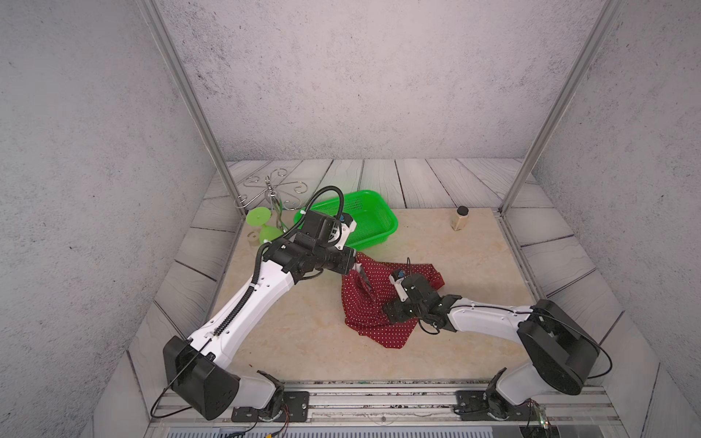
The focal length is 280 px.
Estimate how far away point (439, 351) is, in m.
0.847
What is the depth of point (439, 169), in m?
1.122
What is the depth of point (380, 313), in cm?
90.4
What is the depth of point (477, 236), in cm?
113.8
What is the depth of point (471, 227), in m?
1.173
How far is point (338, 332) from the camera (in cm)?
87.8
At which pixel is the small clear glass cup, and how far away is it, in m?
(253, 239), 0.999 m
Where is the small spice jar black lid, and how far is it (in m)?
(458, 224), 1.124 m
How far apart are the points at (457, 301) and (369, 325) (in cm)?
33.6
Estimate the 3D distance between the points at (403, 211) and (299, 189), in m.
0.510
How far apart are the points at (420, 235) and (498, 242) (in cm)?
31.6
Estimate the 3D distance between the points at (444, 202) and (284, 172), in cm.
71.4
